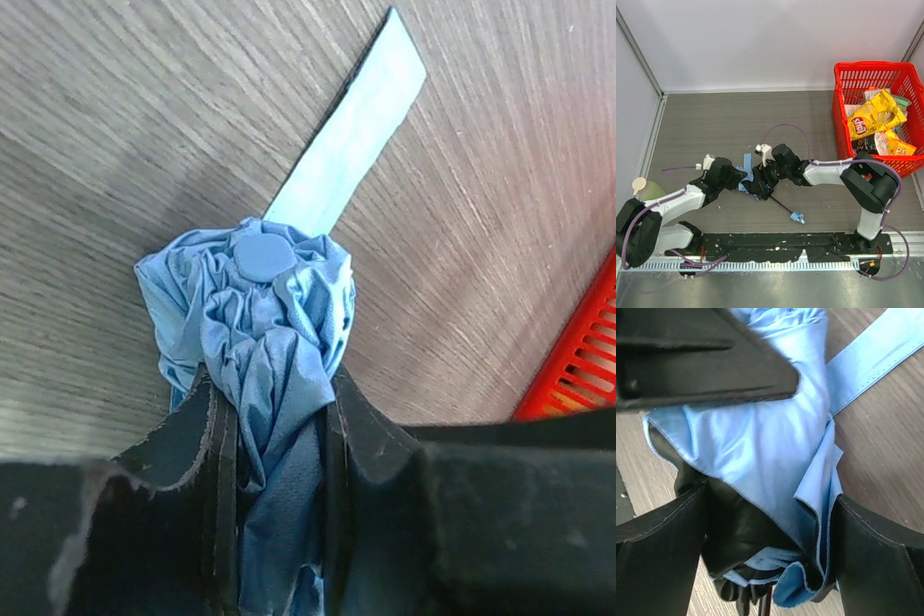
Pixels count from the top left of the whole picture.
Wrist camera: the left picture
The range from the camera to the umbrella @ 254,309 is 11.7 centimeters.
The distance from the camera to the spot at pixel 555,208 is 34.2 centimeters.
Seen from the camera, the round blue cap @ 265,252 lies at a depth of 12.3 centimeters.
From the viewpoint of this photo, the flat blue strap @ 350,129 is 17.6 centimeters away.
